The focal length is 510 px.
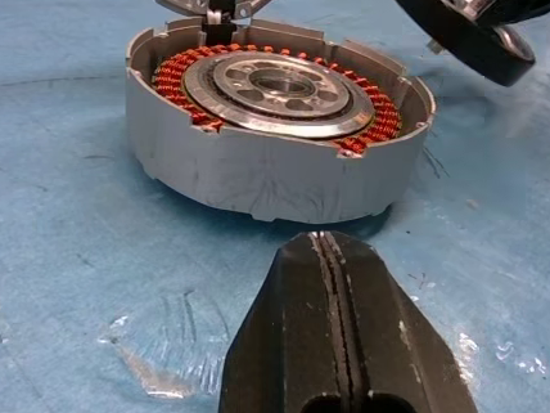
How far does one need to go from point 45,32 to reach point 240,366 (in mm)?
215

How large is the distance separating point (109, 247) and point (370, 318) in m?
0.081

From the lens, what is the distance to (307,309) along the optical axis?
2.84 inches

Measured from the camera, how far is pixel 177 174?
13.4 centimetres

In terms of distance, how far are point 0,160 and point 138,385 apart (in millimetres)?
88

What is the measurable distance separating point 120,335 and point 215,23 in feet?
0.392

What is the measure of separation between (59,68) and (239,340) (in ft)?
0.556

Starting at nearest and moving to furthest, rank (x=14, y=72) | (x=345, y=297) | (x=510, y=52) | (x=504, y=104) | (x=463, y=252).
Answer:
(x=345, y=297) → (x=463, y=252) → (x=14, y=72) → (x=510, y=52) → (x=504, y=104)

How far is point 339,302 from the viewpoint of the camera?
0.073 metres

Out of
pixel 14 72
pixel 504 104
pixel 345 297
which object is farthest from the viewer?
pixel 504 104

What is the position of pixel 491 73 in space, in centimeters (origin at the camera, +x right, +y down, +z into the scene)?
(9.9, -6.1, 22.7)

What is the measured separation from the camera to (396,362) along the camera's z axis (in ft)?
0.207

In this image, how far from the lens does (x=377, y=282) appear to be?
7.7 cm

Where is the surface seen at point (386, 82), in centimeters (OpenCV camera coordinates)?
(3.9, -4.4, 17.7)

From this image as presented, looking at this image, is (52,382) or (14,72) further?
(14,72)

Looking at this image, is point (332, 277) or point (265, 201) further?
point (265, 201)

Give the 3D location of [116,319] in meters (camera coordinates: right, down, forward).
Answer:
(-0.035, 0.025, 0.111)

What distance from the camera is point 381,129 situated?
15.4 cm

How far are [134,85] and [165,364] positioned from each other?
0.244 feet

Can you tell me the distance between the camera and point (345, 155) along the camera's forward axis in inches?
5.01

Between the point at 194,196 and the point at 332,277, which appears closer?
the point at 332,277

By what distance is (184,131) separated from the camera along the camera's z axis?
12.7 cm

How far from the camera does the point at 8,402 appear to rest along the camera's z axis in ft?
0.302
